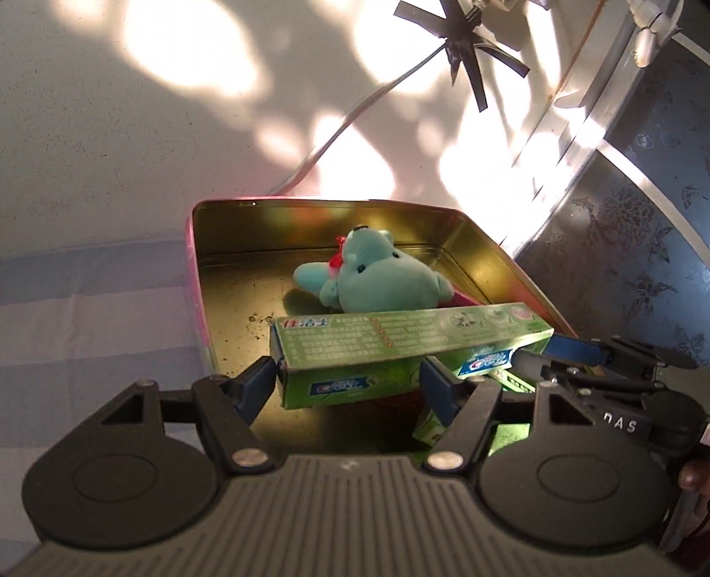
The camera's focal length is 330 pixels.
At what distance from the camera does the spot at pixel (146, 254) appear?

255 mm

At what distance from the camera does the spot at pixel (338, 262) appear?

242 mm

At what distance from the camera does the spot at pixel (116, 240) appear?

253 mm

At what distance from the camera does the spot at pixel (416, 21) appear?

227 mm

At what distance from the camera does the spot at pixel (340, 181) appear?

348 mm

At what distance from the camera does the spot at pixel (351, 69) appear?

248 mm

